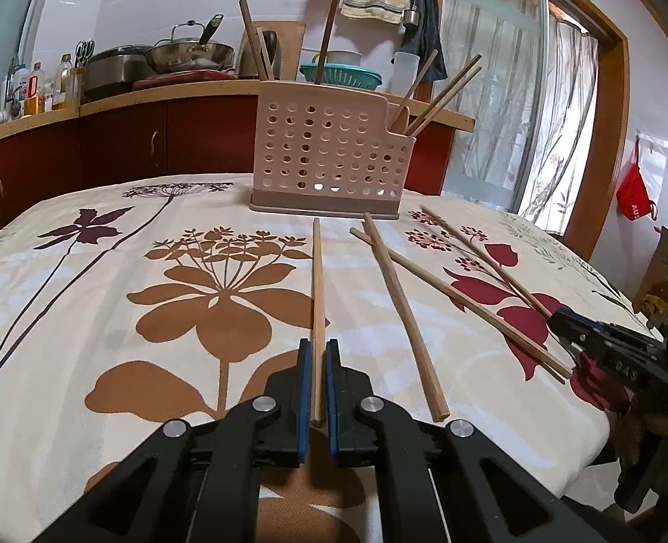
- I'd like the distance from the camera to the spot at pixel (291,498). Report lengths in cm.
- approximately 7.9 cm
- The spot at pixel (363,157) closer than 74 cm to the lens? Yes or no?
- yes
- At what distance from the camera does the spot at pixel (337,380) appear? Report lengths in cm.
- approximately 9.0 cm
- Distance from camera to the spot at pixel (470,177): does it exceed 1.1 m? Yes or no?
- yes
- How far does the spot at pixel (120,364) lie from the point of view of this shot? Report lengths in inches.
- approximately 4.3 in
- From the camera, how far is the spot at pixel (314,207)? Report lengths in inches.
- approximately 12.5 in
